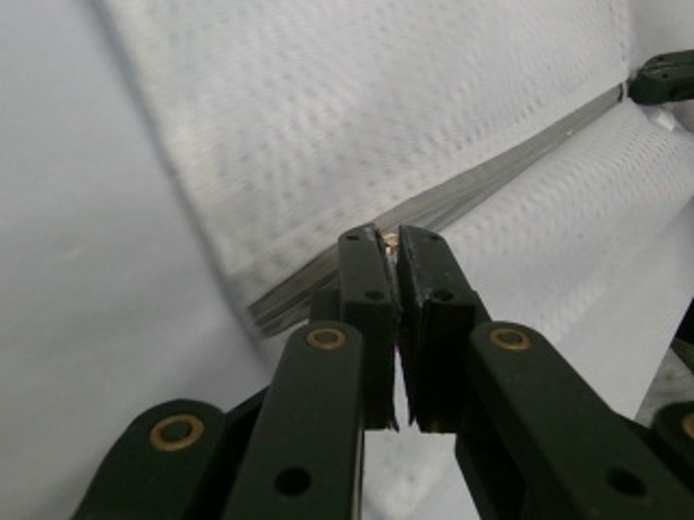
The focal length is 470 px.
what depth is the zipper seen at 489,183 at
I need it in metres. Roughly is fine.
The zipper seen at 489,183 sits about 0.19m away.
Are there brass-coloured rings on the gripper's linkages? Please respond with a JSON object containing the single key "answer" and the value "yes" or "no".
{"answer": "yes"}
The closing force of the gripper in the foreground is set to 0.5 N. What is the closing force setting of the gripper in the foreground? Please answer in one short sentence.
The closing force of the gripper is set to 0.5 N.
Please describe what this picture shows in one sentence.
The picture shows a dark robotic gripper positioned over a grey zipper on a white mesh fabric item, with part of another dark tool visible at the right edge.
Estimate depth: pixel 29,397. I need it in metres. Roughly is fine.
Pixel 29,397 sits about 0.09m away.
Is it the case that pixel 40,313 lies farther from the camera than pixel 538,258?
no
